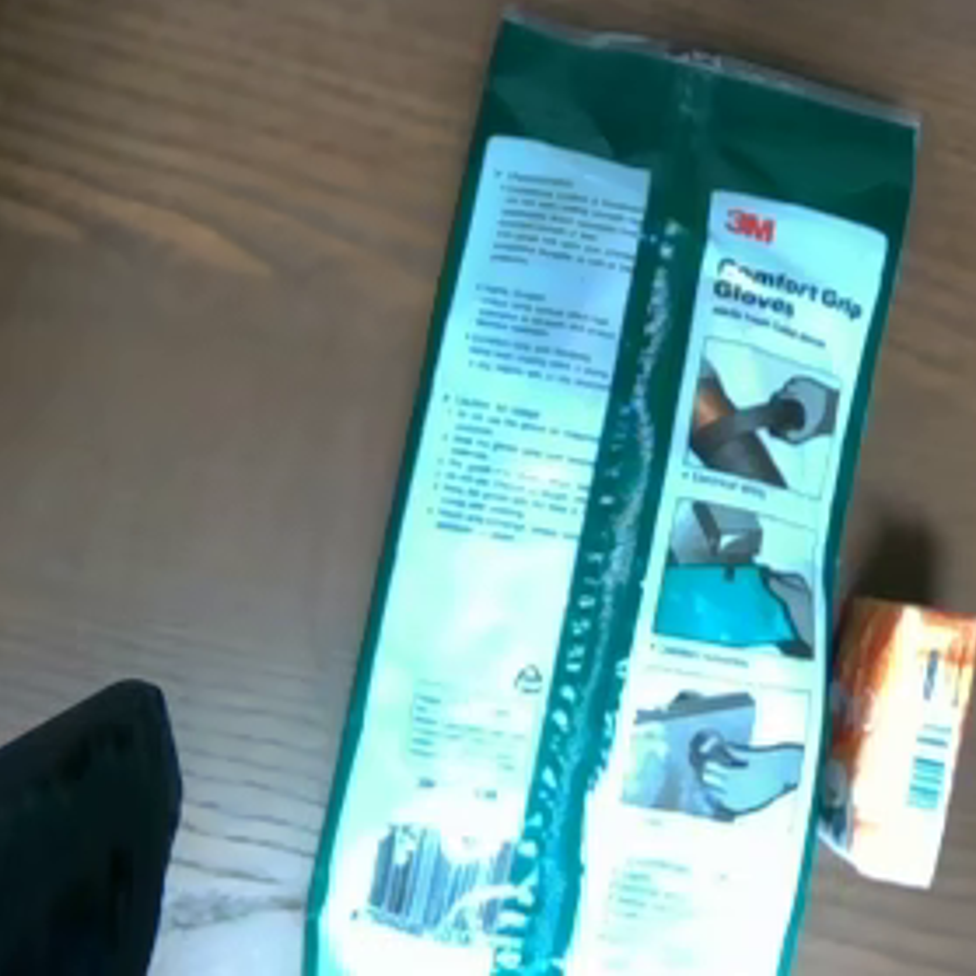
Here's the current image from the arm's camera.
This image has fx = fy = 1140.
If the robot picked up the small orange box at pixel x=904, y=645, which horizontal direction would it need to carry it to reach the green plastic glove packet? left
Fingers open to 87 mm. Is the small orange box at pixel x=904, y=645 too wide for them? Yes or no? no
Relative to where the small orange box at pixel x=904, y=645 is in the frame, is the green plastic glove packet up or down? down
